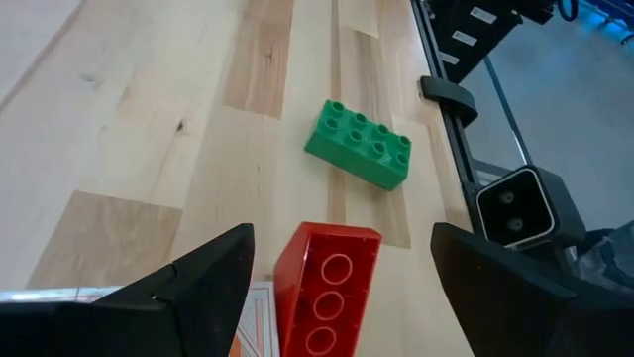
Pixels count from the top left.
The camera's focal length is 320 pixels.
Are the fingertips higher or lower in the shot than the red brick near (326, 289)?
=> Higher
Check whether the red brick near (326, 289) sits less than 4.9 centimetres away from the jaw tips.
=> Yes
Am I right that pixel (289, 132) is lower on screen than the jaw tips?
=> No
